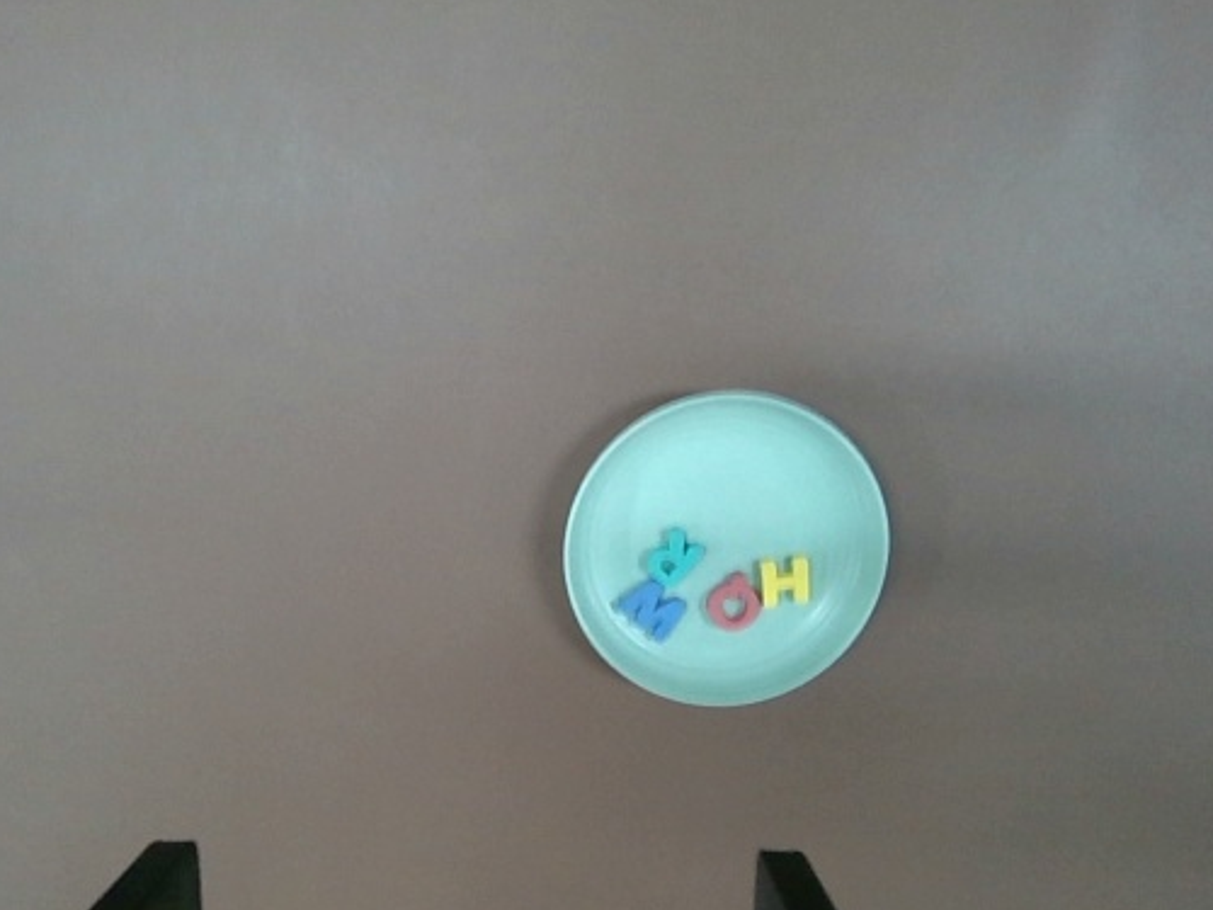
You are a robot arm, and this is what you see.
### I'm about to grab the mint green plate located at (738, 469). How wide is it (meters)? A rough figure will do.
Around 0.20 meters

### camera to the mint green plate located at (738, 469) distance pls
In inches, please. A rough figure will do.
Around 23 inches

